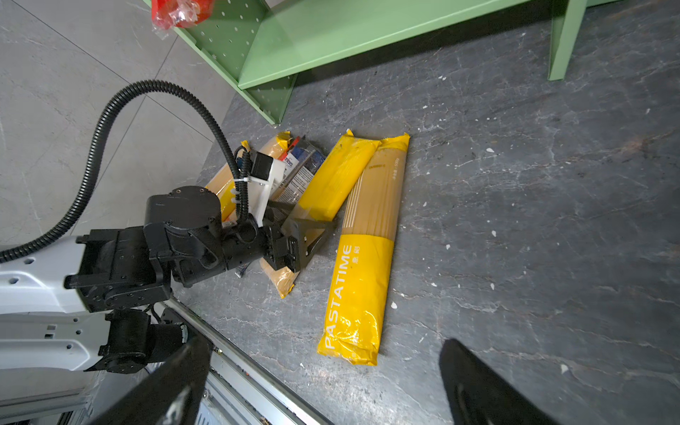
Camera view: the yellow PASTATIME bag near (355, 312) left or right of the gripper?
=> right
Looking at this photo, what's the depth of the yellow PASTATIME bag near (355, 312)?
=> 30.0 cm
